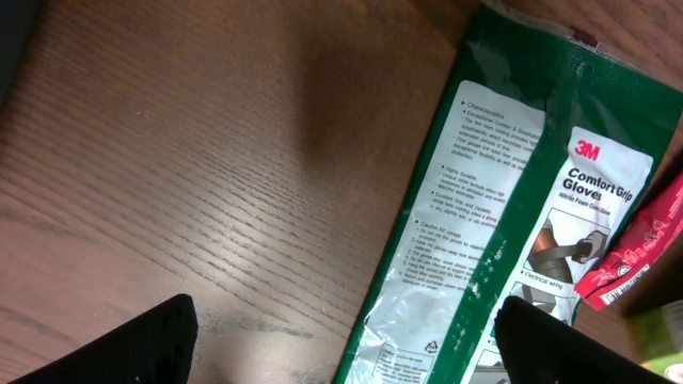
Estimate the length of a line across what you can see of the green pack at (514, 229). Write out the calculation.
Real size ≈ 12.3 cm
Opposite edges: (407, 189), (597, 261)
Size in pixels = √((597 - 407)² + (261 - 189)²) = 203 px
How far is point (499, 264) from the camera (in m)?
0.202
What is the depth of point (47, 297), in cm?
20.5
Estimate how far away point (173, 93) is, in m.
0.184
